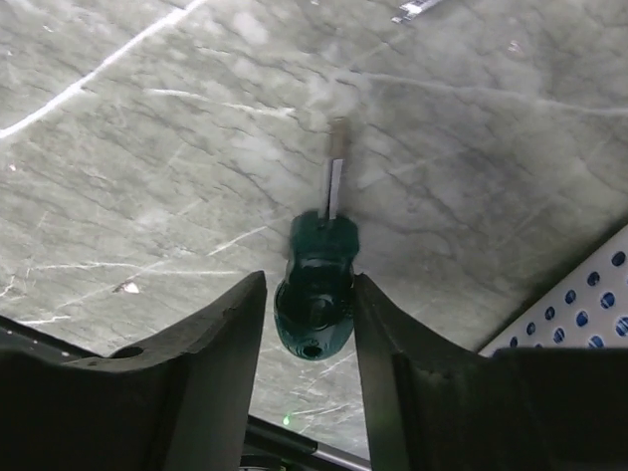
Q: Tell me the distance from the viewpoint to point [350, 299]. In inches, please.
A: 5.6 inches.
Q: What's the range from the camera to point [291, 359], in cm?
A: 22.2 centimetres.
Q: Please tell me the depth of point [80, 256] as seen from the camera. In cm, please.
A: 17.6 centimetres.
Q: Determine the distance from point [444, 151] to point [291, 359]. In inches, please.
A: 5.8 inches.
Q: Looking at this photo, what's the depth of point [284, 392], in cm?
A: 24.9 centimetres.
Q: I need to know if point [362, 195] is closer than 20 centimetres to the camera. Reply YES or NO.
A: YES.
